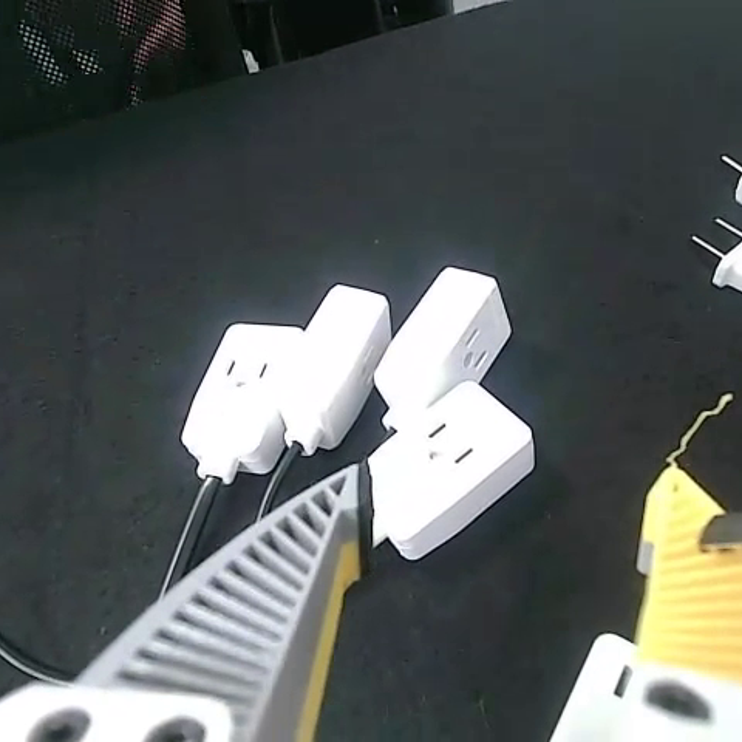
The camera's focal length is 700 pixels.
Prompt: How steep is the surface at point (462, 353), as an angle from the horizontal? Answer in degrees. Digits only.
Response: 84

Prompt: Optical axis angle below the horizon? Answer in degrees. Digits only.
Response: 47

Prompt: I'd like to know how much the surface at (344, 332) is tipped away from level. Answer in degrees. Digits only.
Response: 0

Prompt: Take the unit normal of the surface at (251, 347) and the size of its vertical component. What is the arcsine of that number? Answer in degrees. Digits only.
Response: 86

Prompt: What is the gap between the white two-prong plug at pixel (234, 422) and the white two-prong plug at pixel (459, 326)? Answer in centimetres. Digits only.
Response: 3.4

